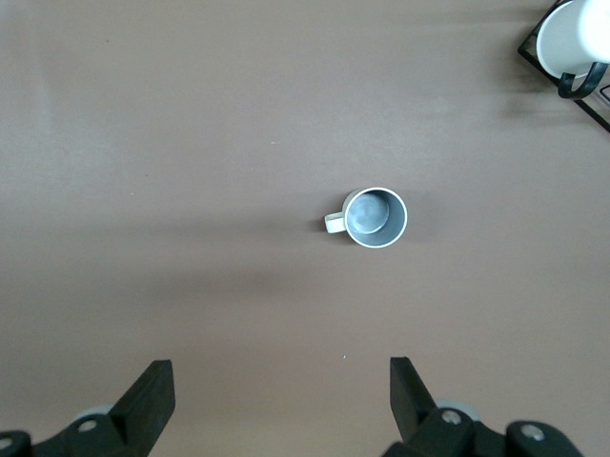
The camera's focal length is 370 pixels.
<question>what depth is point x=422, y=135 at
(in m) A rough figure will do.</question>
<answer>about 0.57 meters</answer>
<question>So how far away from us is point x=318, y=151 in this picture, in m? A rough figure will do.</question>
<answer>about 0.58 meters</answer>
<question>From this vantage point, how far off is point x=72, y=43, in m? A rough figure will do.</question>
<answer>about 0.56 meters</answer>
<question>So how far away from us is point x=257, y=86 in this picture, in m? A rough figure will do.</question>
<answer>about 0.57 meters</answer>
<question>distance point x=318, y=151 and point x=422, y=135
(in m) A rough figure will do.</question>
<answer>about 0.16 meters</answer>
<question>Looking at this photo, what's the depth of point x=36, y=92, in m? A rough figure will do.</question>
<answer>about 0.57 meters</answer>
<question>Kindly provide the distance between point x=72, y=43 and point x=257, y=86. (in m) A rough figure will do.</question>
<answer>about 0.29 meters</answer>
